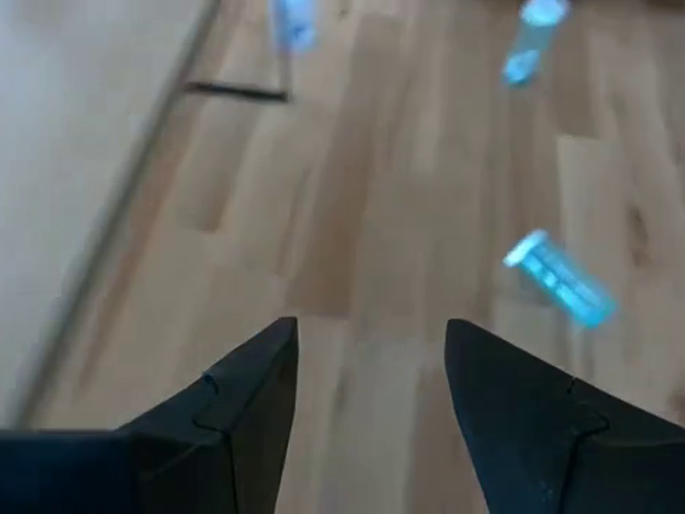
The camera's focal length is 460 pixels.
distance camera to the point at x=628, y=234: 309 mm
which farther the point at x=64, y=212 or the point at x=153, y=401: the point at x=153, y=401
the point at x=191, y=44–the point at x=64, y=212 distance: 81 mm
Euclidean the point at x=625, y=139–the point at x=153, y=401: 373 mm
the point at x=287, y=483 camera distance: 234 mm
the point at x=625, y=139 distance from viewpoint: 349 mm
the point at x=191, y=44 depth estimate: 174 mm
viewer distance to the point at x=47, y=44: 169 mm
